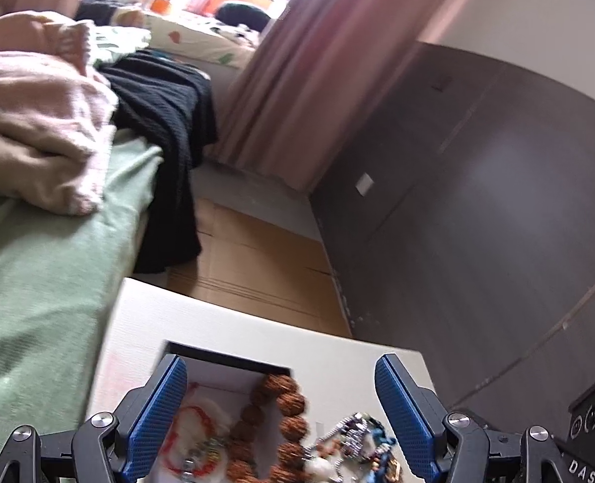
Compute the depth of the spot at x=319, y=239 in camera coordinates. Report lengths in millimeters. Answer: 1537
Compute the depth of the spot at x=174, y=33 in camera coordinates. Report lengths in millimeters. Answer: 1160
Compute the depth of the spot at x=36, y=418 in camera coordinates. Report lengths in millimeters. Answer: 130
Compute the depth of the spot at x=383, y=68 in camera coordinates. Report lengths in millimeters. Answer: 1336
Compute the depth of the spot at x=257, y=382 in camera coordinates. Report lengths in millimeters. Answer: 228
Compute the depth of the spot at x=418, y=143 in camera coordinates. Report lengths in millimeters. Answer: 1136
